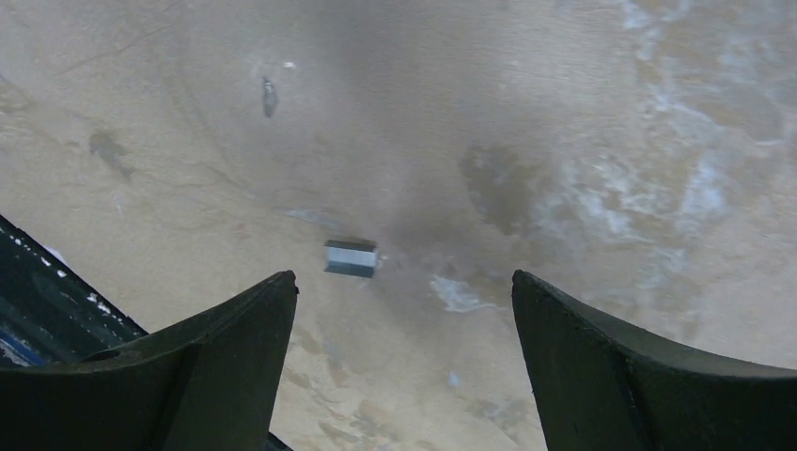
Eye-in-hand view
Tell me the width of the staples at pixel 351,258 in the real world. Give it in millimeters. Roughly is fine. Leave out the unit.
16

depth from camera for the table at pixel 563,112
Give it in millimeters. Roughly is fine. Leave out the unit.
145

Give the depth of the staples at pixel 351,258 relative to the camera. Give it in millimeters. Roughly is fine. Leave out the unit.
176

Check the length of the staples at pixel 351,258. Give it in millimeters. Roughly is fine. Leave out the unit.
22

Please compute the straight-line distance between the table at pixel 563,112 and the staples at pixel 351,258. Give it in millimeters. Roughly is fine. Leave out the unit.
101

